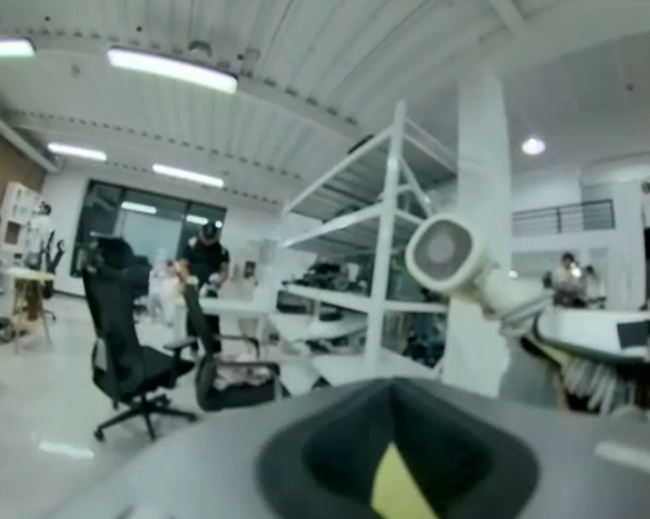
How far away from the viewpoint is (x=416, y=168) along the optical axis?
133.7 centimetres

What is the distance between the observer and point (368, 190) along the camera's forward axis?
182.4cm

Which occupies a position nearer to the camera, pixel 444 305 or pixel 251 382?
pixel 444 305

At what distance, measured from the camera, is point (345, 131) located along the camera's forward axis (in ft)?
8.108

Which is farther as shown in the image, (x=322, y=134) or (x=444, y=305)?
(x=322, y=134)

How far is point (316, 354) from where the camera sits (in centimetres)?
138.8

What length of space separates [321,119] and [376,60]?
890 mm

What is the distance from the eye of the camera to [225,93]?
2.334m

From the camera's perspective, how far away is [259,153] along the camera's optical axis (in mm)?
3634

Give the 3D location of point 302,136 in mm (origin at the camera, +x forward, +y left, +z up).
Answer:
(2988, 353, 1644)

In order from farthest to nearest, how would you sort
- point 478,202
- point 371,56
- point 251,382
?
point 371,56 → point 251,382 → point 478,202

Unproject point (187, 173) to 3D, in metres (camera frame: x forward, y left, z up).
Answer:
(3.921, 2.487, 1.491)

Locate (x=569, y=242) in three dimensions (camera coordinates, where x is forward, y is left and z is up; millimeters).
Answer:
(3797, -6017, 478)

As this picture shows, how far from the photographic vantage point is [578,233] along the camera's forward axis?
11.816 ft

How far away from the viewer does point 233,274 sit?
17.075 ft

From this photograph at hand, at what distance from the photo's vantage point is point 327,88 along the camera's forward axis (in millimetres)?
2046

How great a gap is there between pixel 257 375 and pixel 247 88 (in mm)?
2454

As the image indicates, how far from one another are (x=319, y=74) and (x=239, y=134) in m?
1.715

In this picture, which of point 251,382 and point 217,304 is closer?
point 251,382

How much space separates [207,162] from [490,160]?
13.884 feet

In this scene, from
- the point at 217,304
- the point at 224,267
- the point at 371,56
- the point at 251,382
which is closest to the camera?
the point at 251,382

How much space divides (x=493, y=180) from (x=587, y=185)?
654.8cm

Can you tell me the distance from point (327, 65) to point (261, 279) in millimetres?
4525
